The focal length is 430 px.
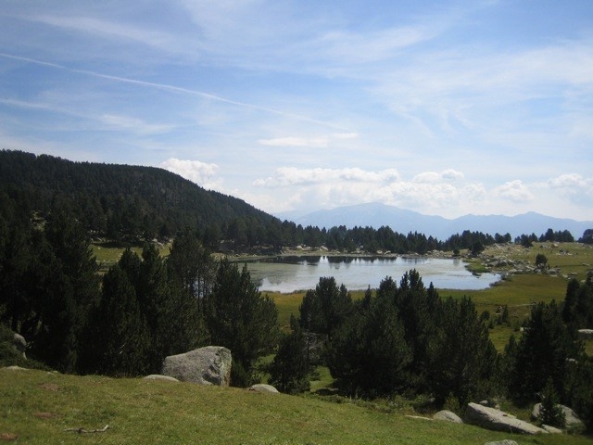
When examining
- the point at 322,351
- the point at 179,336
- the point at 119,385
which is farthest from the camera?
the point at 322,351

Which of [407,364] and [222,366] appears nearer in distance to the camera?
[222,366]

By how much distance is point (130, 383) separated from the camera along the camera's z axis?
26.2m

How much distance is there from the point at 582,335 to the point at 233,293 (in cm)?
4593

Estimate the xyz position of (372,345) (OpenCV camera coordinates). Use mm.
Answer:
(7579, 12172, 42906)

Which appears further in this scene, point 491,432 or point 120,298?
point 120,298

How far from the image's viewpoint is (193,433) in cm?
1780

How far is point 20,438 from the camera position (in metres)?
15.0

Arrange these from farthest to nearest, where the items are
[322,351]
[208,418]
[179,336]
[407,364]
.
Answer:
[322,351] > [407,364] > [179,336] > [208,418]

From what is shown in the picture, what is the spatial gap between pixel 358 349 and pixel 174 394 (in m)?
23.6

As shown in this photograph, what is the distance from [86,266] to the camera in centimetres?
5009

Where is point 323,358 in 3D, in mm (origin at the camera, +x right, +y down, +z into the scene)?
(3348, 16624, 53000)

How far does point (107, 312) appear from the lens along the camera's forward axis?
111ft

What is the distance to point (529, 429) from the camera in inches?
1041

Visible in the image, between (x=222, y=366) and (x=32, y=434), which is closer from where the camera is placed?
(x=32, y=434)

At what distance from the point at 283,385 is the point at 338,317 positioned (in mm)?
24200

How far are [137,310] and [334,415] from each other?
750 inches

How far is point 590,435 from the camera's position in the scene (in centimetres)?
2675

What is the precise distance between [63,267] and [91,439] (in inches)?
1486

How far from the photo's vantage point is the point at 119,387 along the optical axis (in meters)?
24.5

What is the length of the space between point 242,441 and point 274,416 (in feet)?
18.3

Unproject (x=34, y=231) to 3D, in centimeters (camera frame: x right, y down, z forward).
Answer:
(-4087, 137, 6756)

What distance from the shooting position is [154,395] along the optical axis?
76.8 ft
